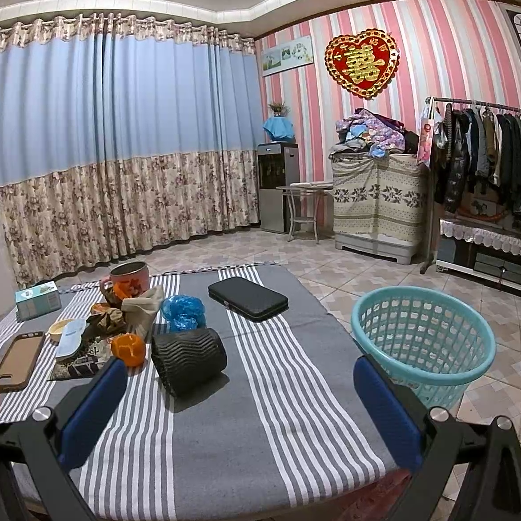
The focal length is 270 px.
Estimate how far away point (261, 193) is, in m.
3.095
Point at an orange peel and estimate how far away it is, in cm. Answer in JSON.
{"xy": [127, 349], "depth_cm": 32.2}
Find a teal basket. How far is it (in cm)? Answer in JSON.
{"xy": [423, 340], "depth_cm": 44.0}
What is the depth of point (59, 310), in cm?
51.1
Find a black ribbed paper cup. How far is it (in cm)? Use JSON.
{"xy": [190, 358], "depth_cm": 27.9}
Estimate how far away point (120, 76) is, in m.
1.893
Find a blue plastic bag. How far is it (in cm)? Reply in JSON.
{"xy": [184, 311], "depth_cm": 40.9}
